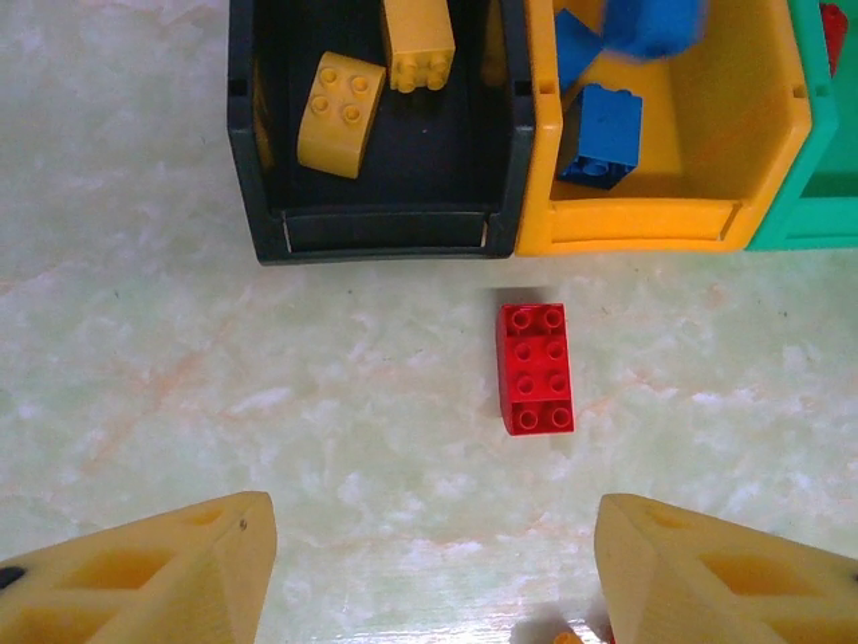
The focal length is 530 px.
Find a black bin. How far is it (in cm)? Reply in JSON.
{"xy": [439, 187], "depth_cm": 28.3}
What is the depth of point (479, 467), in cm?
26.7
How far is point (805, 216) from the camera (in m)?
0.257
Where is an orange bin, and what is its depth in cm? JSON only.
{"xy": [725, 126], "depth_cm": 26.2}
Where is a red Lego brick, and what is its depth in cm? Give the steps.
Location: (534, 381)
Edges: (529, 305), (538, 432)
Size in pixels = √((538 − 529)² + (432 − 305)²) = 127 px
Physical size ≈ 6.2 cm
Distance = focal length × physical size ÷ size in pixels = 530 × 6.2 ÷ 127 = 25.9 cm
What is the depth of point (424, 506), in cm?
26.2
